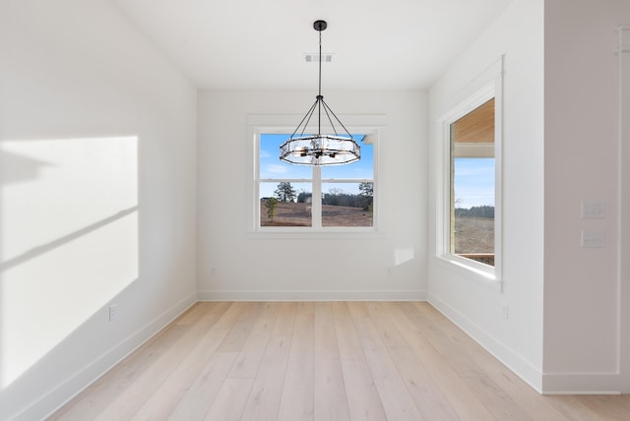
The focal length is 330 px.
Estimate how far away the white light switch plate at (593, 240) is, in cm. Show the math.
Edge pixels: (581, 239), (605, 239)
True size ~ 16.6 cm
Size in pixels = 605 - 581 = 24 px
Distance from the camera = focal length * true size / size in pixels = 330 * 16.6 / 24 = 228.3 cm
